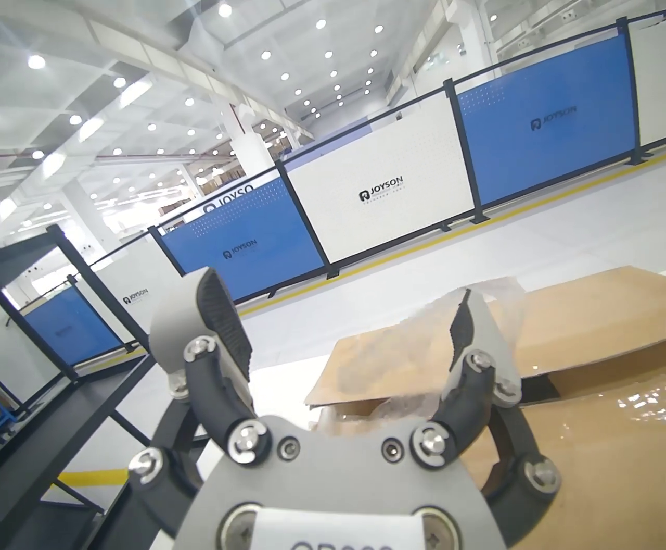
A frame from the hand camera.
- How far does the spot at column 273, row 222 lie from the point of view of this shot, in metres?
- 2.37 m
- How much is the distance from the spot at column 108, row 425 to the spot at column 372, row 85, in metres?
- 7.32 m
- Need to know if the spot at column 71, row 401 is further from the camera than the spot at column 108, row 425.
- No
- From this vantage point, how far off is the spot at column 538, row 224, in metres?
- 1.81 m
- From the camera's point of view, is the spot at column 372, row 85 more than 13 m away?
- No
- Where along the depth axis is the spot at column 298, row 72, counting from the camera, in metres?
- 5.30 m
